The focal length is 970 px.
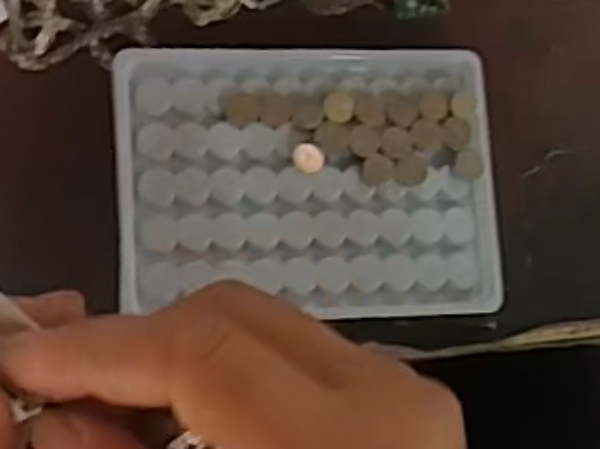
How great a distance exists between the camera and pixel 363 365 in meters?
0.205

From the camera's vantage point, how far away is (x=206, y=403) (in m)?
0.183

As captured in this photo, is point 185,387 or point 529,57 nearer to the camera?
point 185,387

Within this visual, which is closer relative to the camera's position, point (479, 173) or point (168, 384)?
point (168, 384)

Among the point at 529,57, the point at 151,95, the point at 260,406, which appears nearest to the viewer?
the point at 260,406

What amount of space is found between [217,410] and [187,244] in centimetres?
14.6

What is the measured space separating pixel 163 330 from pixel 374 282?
0.152 meters

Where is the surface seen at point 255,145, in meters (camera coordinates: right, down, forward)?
(-0.016, -0.027, 0.332)

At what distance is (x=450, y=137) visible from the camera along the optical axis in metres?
0.344

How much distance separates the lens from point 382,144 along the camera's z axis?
33.5 cm

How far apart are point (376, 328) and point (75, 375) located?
16.8cm

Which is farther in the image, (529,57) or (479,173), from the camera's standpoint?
(529,57)

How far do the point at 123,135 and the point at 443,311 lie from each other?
12.6cm

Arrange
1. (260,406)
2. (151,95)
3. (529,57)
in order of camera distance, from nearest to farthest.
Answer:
(260,406)
(151,95)
(529,57)

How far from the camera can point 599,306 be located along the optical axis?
360 mm

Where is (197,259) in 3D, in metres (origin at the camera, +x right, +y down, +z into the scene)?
(-0.034, 0.012, 0.325)

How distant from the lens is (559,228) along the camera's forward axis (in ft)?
1.184

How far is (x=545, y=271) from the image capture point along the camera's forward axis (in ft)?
1.174

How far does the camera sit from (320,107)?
0.334m

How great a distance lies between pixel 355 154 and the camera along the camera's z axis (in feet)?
1.097

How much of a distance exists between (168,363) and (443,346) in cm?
18.1

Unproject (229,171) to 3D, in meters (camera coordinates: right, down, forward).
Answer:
(-0.024, -0.018, 0.331)
